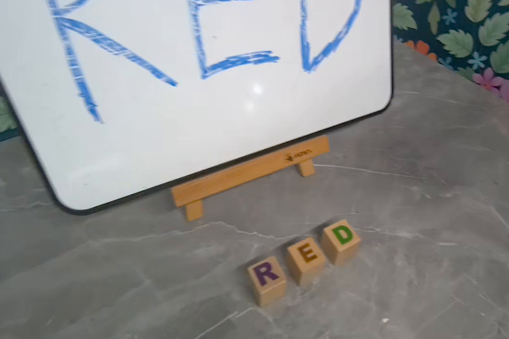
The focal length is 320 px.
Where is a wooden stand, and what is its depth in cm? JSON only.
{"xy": [189, 194], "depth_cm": 33.6}
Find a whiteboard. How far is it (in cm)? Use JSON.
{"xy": [183, 25], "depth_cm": 30.5}
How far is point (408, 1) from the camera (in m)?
0.696
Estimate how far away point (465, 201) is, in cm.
41.3
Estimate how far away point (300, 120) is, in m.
0.404
